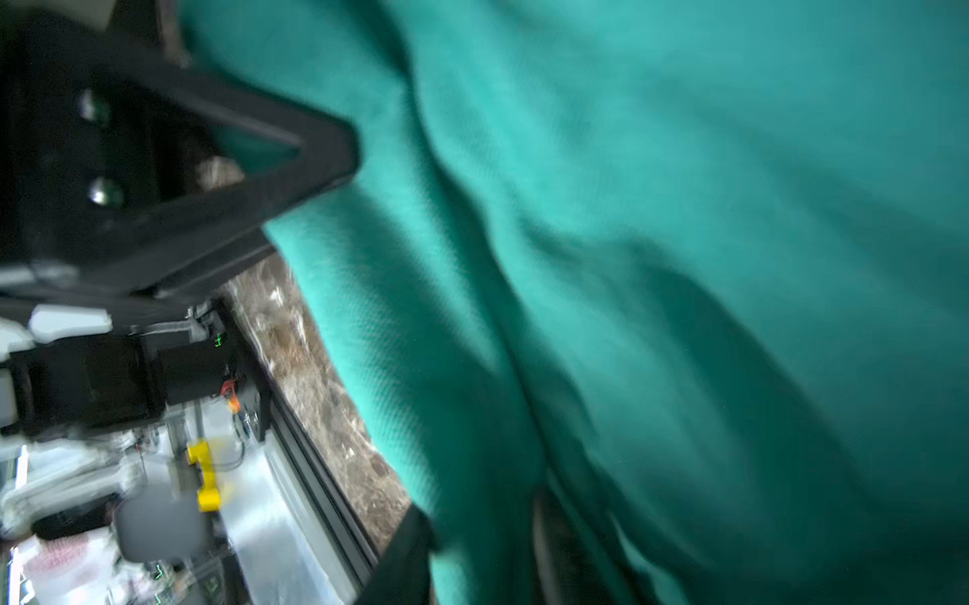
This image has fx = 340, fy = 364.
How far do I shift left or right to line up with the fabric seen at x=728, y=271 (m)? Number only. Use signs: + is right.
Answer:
0.04
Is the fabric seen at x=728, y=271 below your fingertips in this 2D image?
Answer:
no
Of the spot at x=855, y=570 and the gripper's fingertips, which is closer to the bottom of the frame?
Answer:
the spot at x=855, y=570
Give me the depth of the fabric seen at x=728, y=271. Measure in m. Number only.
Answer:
0.06
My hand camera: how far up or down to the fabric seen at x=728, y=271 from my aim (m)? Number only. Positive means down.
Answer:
-0.07
